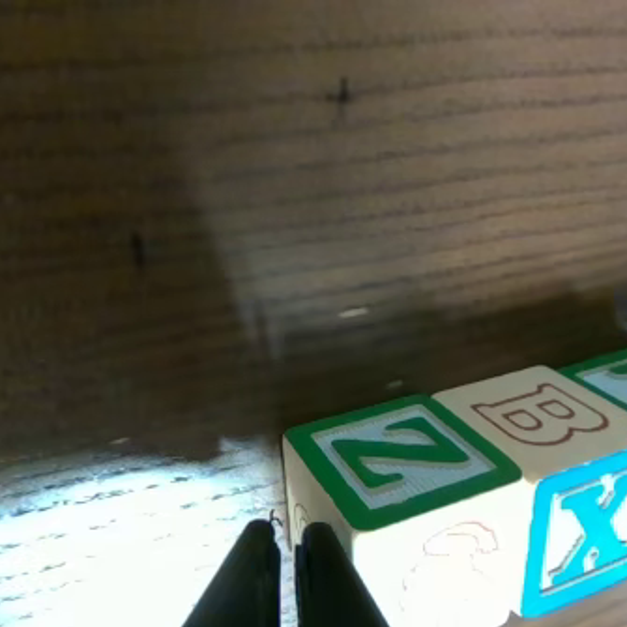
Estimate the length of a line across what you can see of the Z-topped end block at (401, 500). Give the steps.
Real size ≈ 4.2 cm
Edge pixels: (319, 422), (510, 604)
Size in the image = √((510 − 319)² + (604 − 422)²) = 264 px
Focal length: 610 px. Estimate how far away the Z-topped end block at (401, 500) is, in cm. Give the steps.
Depth = focal length × real size ÷ size in the image = 610 × 4.2 ÷ 264 = 9.7 cm
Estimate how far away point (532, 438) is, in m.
0.100
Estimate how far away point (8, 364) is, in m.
0.088
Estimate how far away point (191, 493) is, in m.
0.107
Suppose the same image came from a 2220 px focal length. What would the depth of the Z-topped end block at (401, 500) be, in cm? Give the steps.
Depth = focal length × real size ÷ size in the image = 2220 × 4.2 ÷ 264 = 35.3 cm
